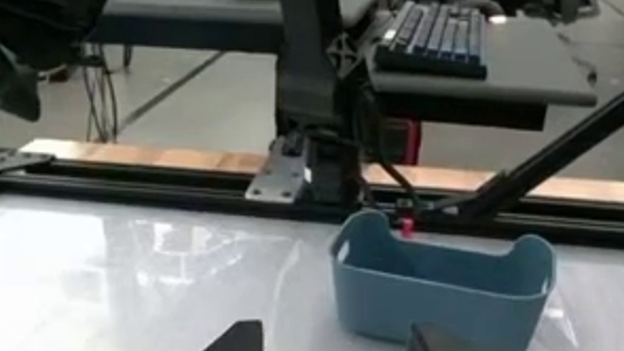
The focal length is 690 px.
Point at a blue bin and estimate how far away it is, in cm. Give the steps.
Position in the image: (409, 282)
Edges: (332, 265), (544, 304)
Size in the image = sqrt((544 - 332)**2 + (304 - 265)**2) = 216 px
True size ~ 14.1 cm
Distance from the camera = focal length * true size / size in the image = 690 * 14.1 / 216 = 45.0 cm
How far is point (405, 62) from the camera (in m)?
0.952
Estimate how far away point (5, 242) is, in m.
0.626
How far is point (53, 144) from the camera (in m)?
0.832
